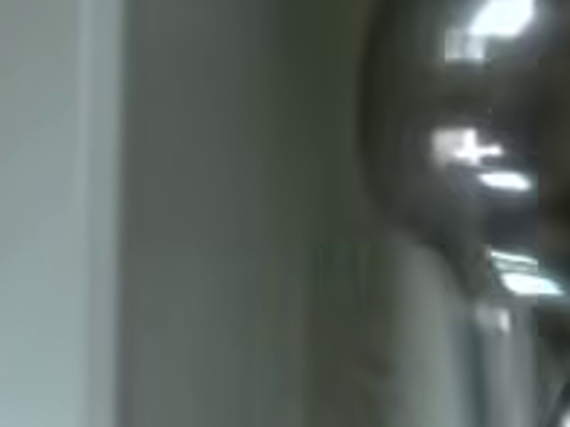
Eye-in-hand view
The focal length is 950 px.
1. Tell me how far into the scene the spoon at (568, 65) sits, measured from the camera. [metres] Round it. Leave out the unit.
0.14
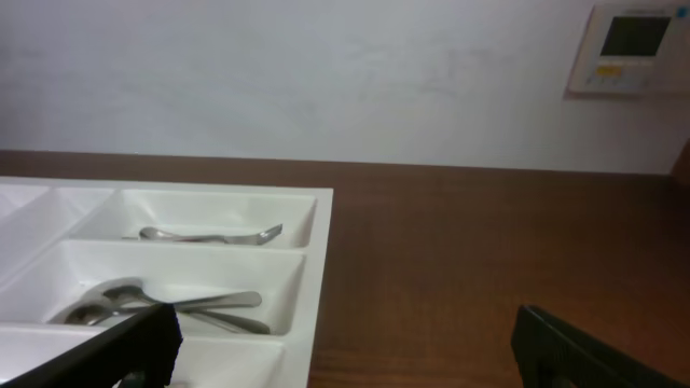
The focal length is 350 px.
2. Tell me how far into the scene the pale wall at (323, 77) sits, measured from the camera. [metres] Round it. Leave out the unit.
0.57
